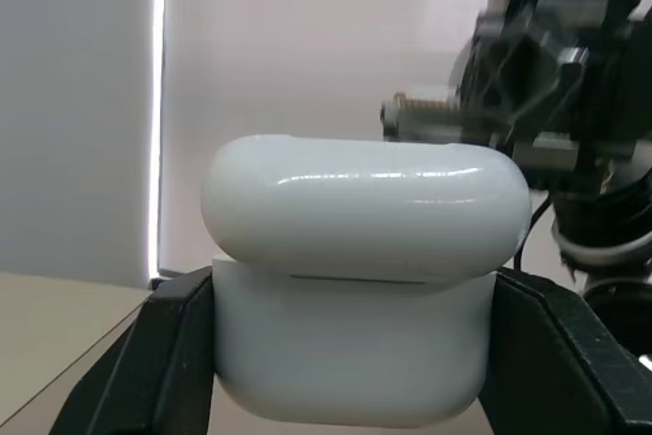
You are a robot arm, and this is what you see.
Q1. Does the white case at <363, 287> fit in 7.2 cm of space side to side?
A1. Yes

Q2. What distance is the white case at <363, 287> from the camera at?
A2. 0.087 m, roughly.

